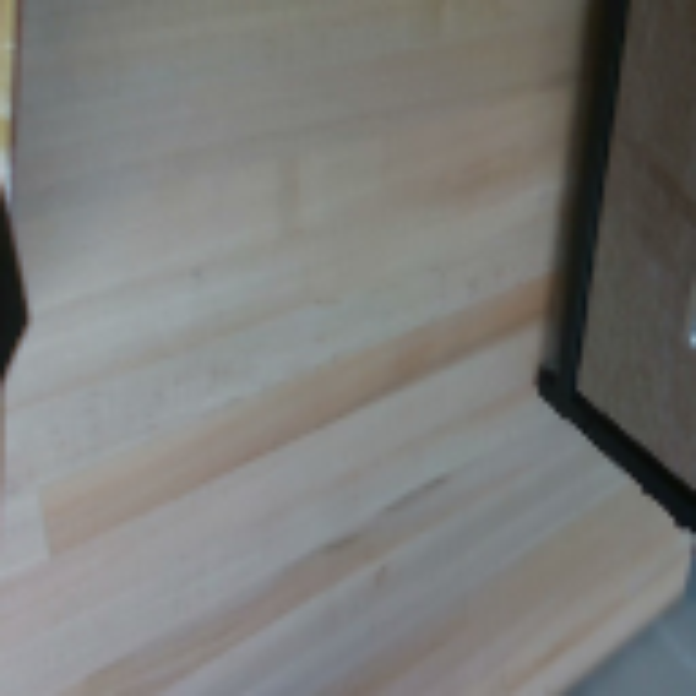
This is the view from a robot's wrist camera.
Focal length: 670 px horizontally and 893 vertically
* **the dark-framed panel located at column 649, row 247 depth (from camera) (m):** 0.46
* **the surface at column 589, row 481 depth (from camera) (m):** 0.63
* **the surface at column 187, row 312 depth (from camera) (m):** 0.38
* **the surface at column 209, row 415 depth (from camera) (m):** 0.41
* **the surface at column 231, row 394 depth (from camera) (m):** 0.41
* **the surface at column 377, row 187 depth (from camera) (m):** 0.42
